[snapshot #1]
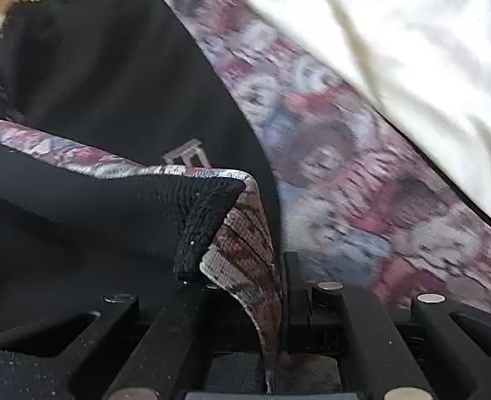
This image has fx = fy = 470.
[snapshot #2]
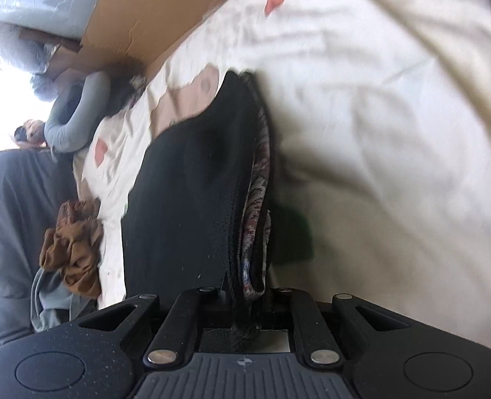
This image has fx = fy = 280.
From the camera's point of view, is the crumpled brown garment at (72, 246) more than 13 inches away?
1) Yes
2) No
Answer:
1) Yes
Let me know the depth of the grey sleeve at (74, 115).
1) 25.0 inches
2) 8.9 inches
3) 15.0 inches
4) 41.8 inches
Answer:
1) 25.0 inches
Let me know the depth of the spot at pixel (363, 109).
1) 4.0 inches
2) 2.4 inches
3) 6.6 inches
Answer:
3) 6.6 inches
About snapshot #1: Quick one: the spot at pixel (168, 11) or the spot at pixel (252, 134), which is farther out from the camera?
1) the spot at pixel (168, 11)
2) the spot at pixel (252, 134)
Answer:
1) the spot at pixel (168, 11)
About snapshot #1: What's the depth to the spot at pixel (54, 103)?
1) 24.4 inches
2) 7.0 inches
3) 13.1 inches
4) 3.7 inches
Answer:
3) 13.1 inches
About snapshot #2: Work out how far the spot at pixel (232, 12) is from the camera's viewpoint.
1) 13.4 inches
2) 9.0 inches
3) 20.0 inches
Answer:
1) 13.4 inches
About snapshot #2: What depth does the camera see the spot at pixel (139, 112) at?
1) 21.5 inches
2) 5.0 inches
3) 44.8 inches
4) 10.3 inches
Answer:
1) 21.5 inches
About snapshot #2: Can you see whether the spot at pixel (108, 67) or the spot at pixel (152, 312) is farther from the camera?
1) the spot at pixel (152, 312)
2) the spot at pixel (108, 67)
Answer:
2) the spot at pixel (108, 67)
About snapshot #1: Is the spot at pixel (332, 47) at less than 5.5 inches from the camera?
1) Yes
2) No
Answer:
2) No
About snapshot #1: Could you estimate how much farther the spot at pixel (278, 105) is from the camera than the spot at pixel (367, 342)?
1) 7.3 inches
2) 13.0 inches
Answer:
1) 7.3 inches
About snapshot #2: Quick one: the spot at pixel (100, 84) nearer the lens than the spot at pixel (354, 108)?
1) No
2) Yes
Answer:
1) No
